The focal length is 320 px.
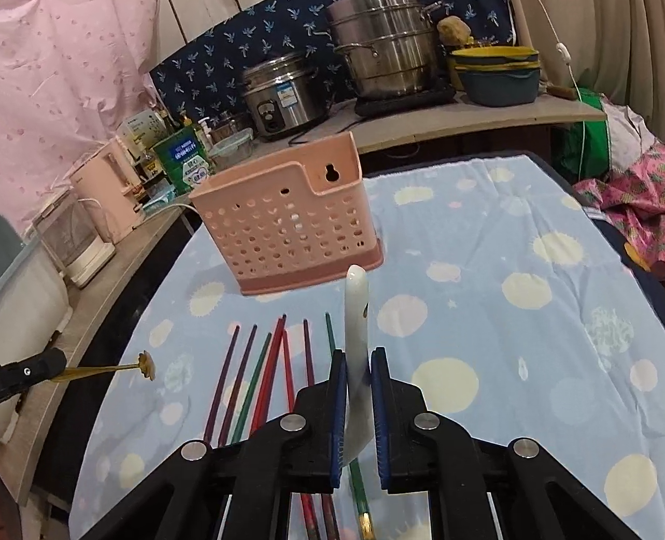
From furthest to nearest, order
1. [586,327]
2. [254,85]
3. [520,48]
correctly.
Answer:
[254,85] → [520,48] → [586,327]

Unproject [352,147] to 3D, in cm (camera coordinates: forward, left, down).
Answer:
(32.6, -1.9, -13.1)

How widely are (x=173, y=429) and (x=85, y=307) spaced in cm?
40.2

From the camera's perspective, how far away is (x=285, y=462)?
0.065 metres

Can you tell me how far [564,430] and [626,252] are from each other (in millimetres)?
228

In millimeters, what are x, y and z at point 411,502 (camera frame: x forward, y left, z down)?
(167, -49, 154)

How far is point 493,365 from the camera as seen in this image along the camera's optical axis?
22.2 cm

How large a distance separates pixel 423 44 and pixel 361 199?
26.35 inches

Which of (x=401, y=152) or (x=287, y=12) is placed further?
(x=287, y=12)

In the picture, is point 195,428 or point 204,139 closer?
point 195,428

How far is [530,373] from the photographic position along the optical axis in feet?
0.666

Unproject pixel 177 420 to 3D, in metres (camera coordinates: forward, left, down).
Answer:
(0.282, 0.166, 0.154)

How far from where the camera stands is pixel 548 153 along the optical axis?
0.677 metres

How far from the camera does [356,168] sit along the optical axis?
33.8cm

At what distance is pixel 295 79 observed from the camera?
0.845 m

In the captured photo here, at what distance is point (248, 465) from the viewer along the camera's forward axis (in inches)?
2.37

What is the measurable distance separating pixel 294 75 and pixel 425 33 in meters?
0.405

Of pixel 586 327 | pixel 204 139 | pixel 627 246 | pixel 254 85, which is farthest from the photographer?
pixel 204 139

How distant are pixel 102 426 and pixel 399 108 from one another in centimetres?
92.0

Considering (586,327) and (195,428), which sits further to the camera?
(195,428)

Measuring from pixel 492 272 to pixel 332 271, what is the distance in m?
0.176

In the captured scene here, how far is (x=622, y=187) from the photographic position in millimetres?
557

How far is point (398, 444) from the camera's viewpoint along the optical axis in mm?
67
